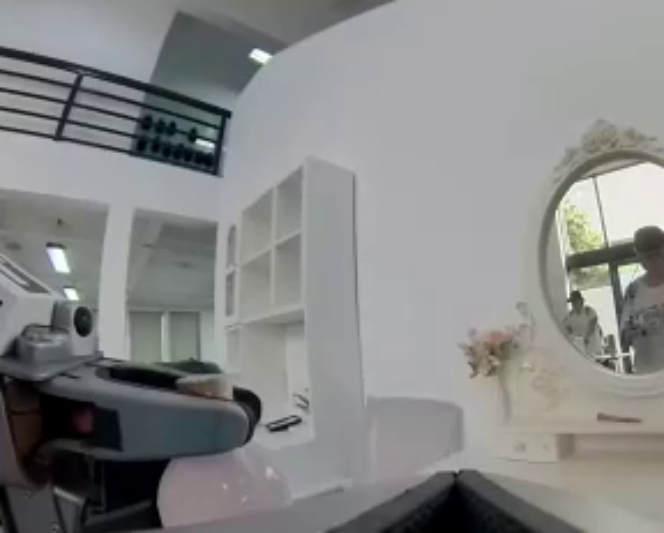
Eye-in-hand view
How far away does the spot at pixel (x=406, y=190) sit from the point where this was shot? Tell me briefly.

Roughly 1.35 metres from the viewpoint.

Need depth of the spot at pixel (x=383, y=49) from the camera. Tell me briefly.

1.66 metres or so.

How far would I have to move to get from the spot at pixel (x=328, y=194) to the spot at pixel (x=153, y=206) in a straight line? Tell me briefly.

About 2.45 metres.

